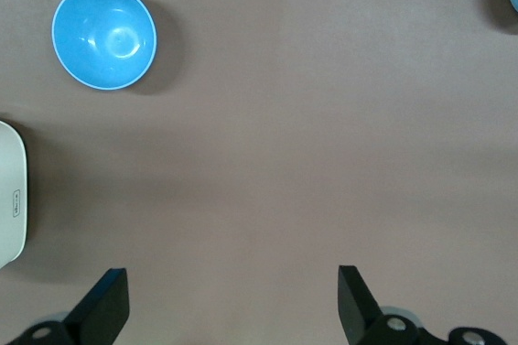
To be level with the blue bowl at (x=102, y=29), the gripper must still advance 35 centimeters.
In the tool frame, the blue bowl at (x=102, y=29)'s up/down displacement from the approach line is 19 centimeters up.
The lateral move that lines the hand up with the blue bowl at (x=102, y=29) is 21 centimeters left.
